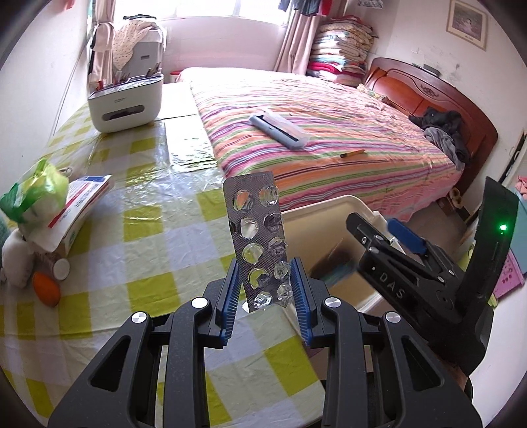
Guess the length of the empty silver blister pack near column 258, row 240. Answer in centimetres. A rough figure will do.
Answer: 8
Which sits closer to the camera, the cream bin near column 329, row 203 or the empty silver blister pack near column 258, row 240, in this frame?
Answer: empty silver blister pack
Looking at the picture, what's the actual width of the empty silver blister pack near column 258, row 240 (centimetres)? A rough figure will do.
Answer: 3
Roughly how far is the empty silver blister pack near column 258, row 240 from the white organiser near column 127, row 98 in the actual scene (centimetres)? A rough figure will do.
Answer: 46
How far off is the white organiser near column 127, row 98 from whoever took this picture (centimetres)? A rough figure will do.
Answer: 32
